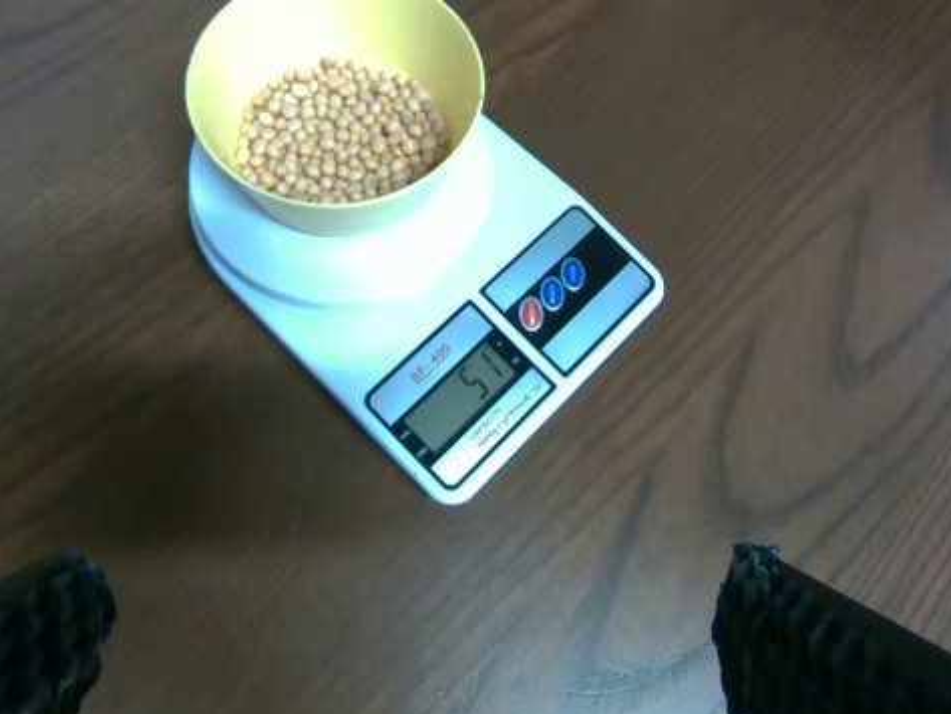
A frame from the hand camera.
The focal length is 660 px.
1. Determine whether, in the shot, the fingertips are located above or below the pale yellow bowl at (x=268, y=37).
Below
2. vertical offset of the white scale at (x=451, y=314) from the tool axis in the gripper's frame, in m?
Down: 0.037 metres
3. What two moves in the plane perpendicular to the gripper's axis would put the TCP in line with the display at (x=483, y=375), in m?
Right: 0.029 metres and down: 0.059 metres
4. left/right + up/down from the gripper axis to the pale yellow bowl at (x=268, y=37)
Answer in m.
Left: 0.067 metres and up: 0.075 metres
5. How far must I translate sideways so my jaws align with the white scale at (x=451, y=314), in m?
Right: 0.015 metres
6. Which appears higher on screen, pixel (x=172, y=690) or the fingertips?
The fingertips
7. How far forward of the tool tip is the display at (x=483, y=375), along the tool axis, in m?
0.186 metres
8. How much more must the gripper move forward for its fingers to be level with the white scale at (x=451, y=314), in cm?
20.2 centimetres
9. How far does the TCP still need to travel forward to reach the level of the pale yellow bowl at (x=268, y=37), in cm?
25.2 centimetres
